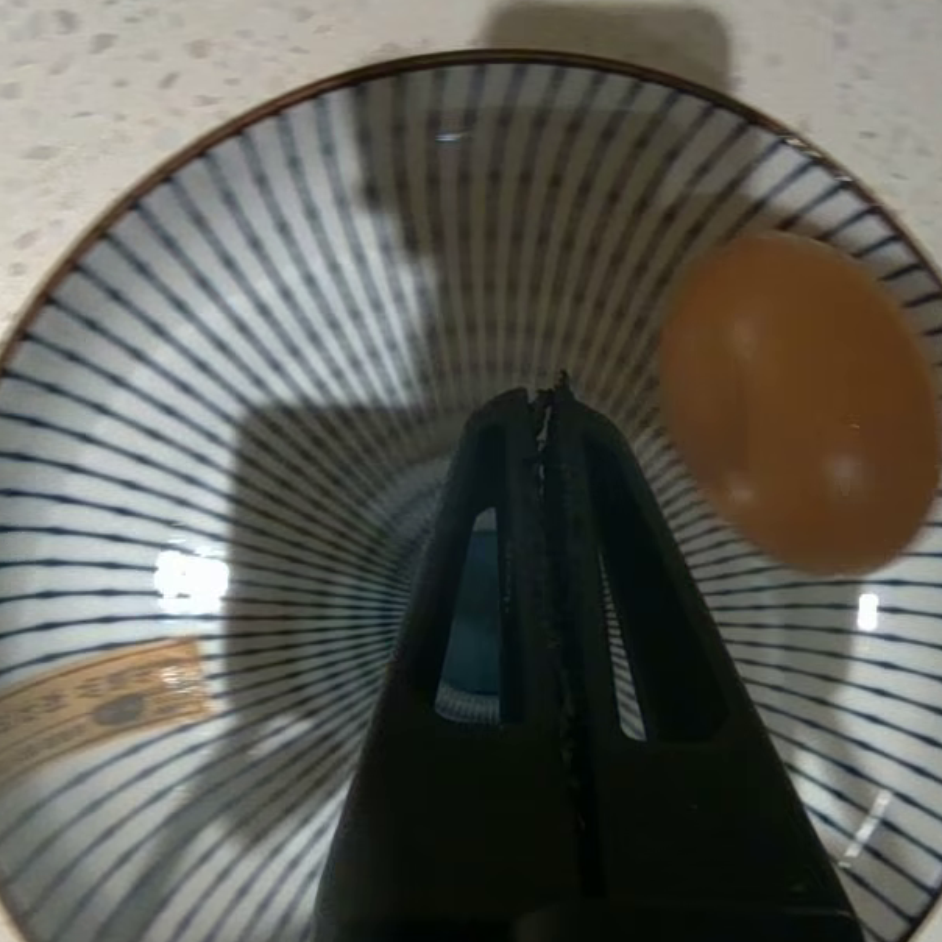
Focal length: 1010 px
the egg at (791, 361) size along longest axis (centimetres)	5.8
depth reading for the large blue-striped bowl at (410, 247) (centimetres)	17.2
width across the egg at (791, 361) (centimetres)	4.1
the egg at (791, 361) camera distance (centimetres)	15.7
